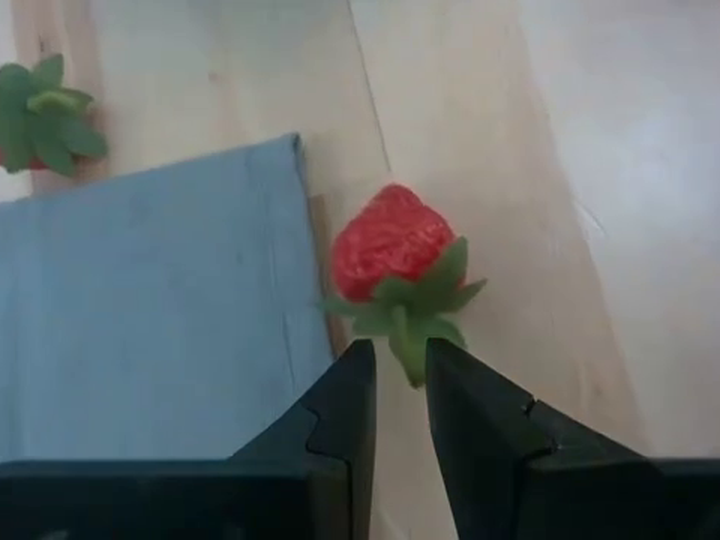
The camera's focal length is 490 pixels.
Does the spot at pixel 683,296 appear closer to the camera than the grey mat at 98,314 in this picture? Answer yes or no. Yes
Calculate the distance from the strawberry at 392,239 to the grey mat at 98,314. I'd say 11.4 cm.
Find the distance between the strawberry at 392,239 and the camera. I'd say 10.5 cm.
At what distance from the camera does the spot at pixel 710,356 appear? 11.3 cm, roughly.
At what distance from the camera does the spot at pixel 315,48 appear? Approximately 15.1 cm.
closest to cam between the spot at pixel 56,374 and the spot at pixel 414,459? The spot at pixel 414,459 is closest.
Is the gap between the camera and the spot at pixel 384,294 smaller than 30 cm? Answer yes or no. Yes
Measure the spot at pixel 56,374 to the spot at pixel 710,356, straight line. Approximately 19.5 cm.
